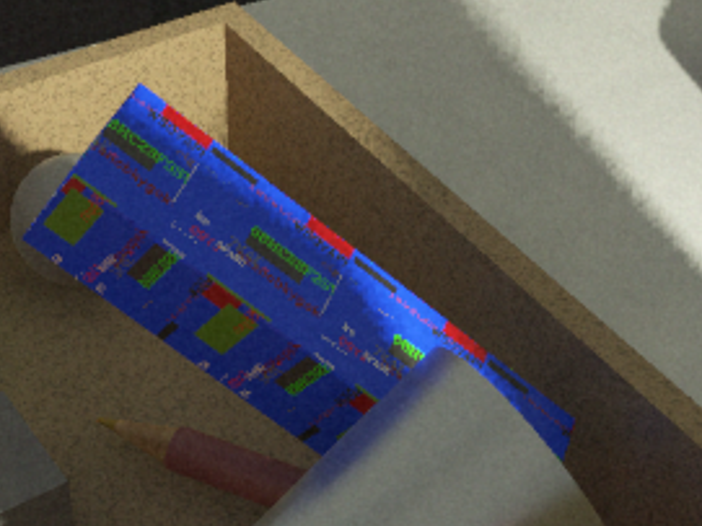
camera-to-spot at (509,42) minus camera-to-spot at (379,509)?
1) 592 mm
2) 267 mm
3) 179 mm
4) 397 mm
Answer:
4
Range to the box @ (249,281)?
1) 428 mm
2) 707 mm
Answer:
1
Which of these two is further from the camera: the spot at (586,483), the spot at (138,99)?
1) the spot at (138,99)
2) the spot at (586,483)
Answer:
2
